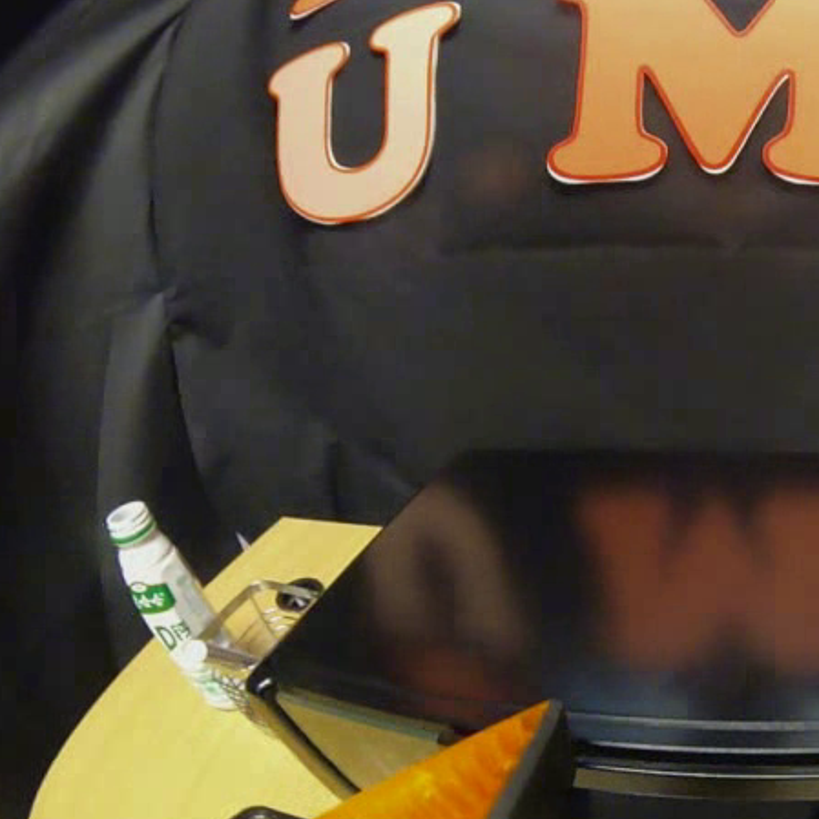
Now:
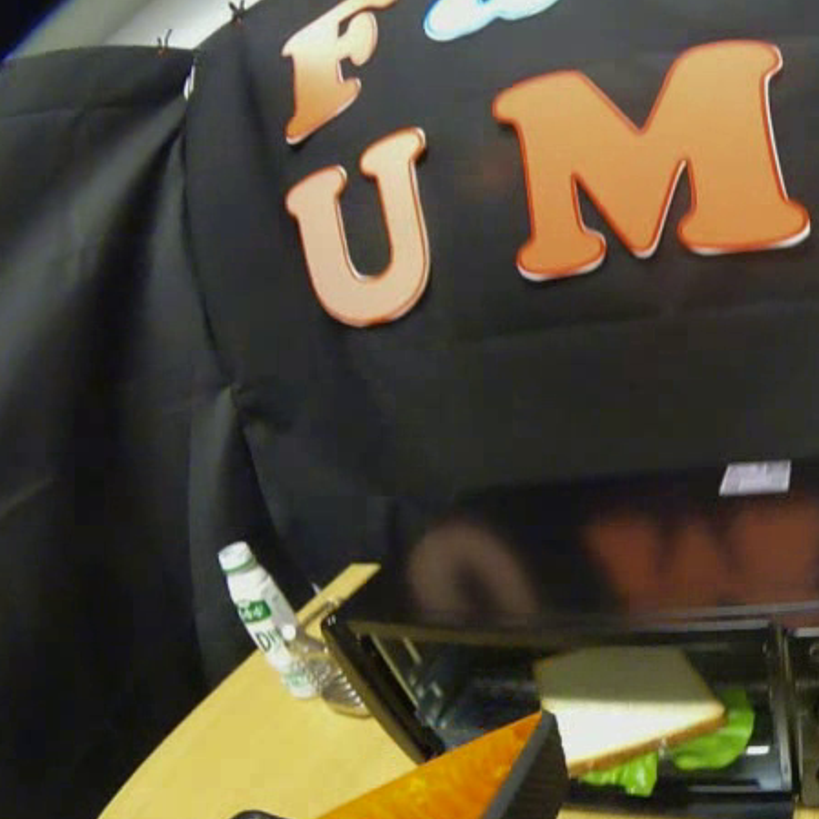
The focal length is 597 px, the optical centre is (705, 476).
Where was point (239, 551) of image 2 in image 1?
[136, 514]
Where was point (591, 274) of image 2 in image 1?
[642, 185]
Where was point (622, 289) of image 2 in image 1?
[676, 211]
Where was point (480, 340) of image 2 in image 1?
[479, 251]
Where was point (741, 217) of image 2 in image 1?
out of view
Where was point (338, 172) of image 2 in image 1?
[341, 47]
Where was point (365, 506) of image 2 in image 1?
[305, 444]
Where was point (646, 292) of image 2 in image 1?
[705, 220]
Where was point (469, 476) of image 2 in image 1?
[437, 421]
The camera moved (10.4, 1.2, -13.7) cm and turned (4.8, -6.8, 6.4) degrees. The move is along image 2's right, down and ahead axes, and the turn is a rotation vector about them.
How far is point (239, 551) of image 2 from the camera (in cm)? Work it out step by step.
Same point in image 1: (136, 514)
Lens distortion: too large to triangulate
Depth: about 41.5 cm
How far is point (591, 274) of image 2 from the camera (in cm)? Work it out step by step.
Same point in image 1: (642, 185)
Lens distortion: too large to triangulate
Depth: about 67.3 cm
